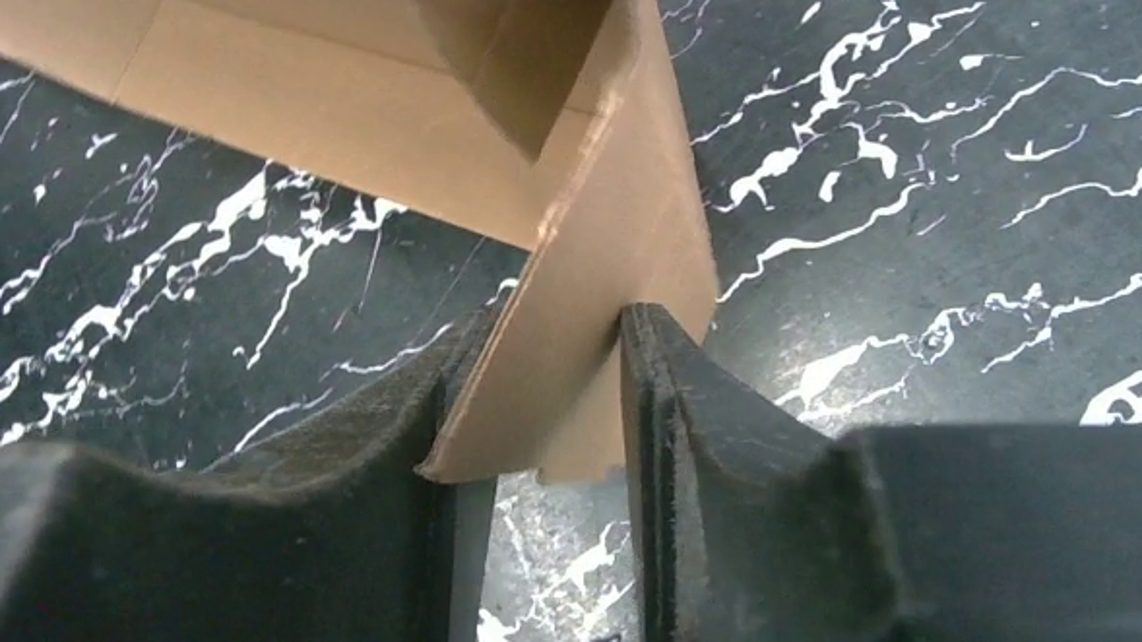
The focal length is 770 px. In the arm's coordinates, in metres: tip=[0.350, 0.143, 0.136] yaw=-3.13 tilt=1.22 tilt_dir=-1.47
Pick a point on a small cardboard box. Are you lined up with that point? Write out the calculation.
Small cardboard box: pixel (311, 18)
Where the gripper would land if lowered straight down: (561, 319)
Gap right in the picture ≈ -0.125 m
Gap up in the picture ≈ 0.144 m
Picture right, in the arm's axes = (cos(yaw), sin(yaw)) = (cos(-3.13), sin(-3.13)) = (-1.000, -0.012)
Picture up, in the arm's axes = (-sin(yaw), cos(yaw)) = (0.012, -1.000)
Move = gap right · picture right + gap up · picture up = -0.125 · (-1.000, -0.012) + 0.144 · (0.012, -1.000) = (0.127, -0.142) m
Target = tip + move = (0.350, 0.143) + (0.127, -0.142) = (0.477, 0.001) m
Distance to move = √(0.127² + (-0.142)²) = 0.191 m
Lined up (within 0.02 m)? 0.191 ≥ 0.02, so no
